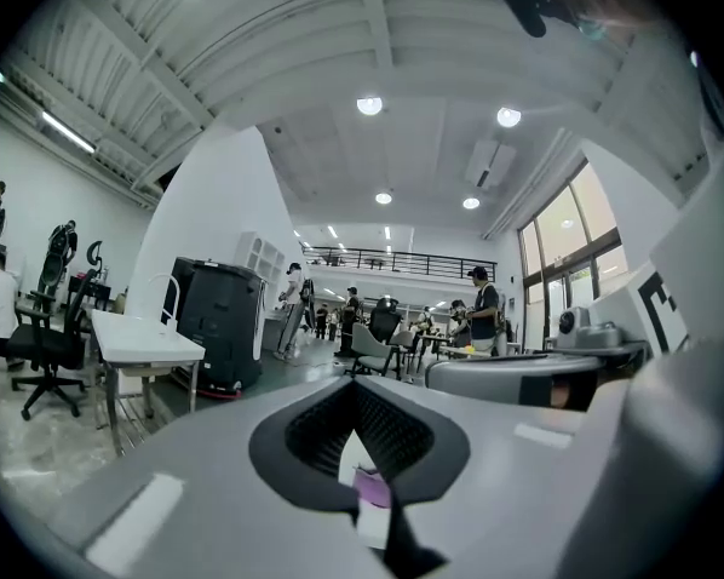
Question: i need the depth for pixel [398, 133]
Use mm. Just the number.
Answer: 4082

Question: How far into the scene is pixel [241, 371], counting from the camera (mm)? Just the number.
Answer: 1199

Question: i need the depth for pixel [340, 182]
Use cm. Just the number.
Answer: 620.8

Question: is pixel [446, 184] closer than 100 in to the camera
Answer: nope

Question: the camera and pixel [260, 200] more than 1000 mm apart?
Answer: yep

